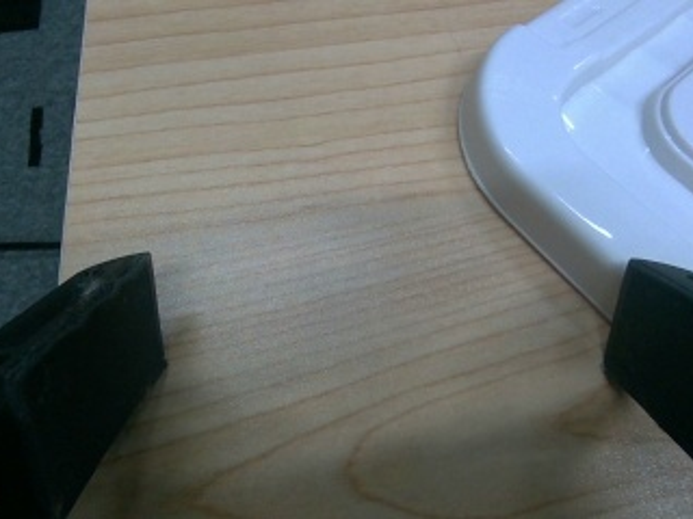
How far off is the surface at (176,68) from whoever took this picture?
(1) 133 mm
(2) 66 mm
(1)
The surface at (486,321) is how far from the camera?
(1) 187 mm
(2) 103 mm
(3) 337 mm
(2)
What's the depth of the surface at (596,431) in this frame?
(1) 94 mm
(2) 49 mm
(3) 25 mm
(1)
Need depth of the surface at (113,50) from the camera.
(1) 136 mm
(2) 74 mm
(1)
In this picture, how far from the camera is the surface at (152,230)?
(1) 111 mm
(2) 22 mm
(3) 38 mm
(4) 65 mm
(1)
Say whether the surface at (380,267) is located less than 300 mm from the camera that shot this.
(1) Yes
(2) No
(1)
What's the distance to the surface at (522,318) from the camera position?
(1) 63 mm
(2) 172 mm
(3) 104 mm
(3)
